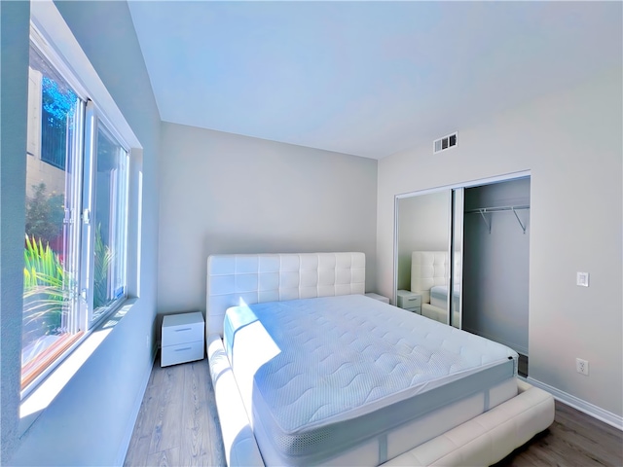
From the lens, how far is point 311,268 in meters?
3.46

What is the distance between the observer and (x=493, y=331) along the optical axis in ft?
11.8

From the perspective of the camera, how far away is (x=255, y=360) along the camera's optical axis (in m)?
1.73

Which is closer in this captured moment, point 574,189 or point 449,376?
point 449,376

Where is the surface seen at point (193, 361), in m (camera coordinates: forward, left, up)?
(2.79, 1.31, -1.41)

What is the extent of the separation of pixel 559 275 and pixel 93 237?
3.53 meters

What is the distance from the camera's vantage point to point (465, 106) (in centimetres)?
261

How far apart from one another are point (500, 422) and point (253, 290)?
2.50 metres

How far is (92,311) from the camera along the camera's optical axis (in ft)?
4.42

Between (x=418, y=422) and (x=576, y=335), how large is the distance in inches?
72.0

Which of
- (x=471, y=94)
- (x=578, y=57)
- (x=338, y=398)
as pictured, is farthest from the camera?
(x=471, y=94)

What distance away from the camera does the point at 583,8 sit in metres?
1.49

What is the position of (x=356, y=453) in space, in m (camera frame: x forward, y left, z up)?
(1.24, -0.22, -1.08)

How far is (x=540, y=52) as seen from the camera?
1832 mm

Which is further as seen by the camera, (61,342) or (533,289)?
(533,289)

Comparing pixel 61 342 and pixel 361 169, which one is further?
pixel 361 169

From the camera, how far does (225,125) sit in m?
3.15

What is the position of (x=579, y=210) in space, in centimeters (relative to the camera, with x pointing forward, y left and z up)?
(216, -230, 20)

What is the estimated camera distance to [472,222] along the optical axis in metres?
3.89

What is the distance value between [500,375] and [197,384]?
8.21 feet

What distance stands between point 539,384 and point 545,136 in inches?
91.9

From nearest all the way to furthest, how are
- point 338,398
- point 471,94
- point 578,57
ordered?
point 338,398 < point 578,57 < point 471,94

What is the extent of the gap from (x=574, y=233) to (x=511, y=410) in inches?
63.0
